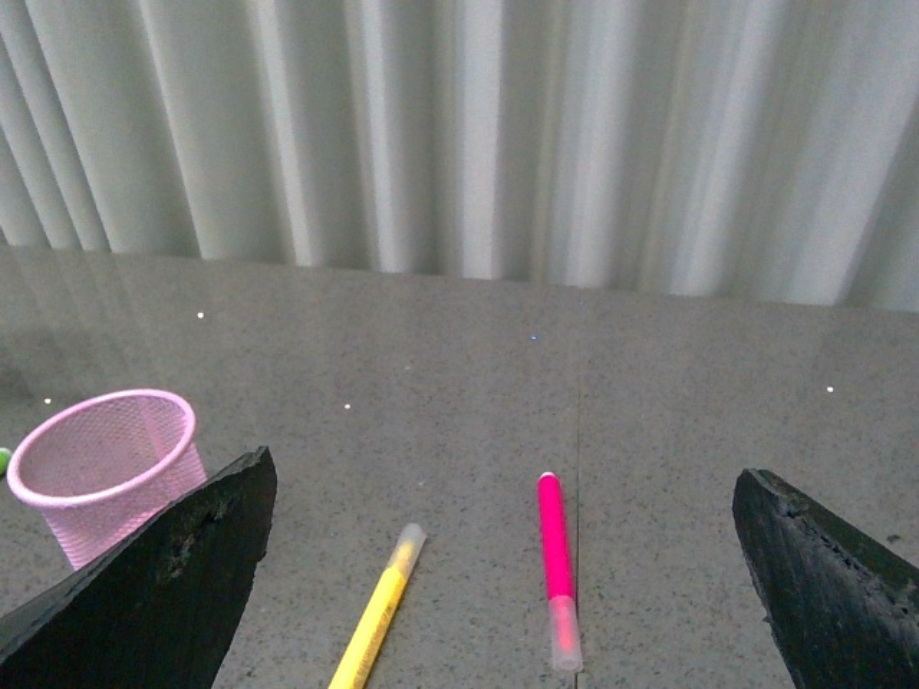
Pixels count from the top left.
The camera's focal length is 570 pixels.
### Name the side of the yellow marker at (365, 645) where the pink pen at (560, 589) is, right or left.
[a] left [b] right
b

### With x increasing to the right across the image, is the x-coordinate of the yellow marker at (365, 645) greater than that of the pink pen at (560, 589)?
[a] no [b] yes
a

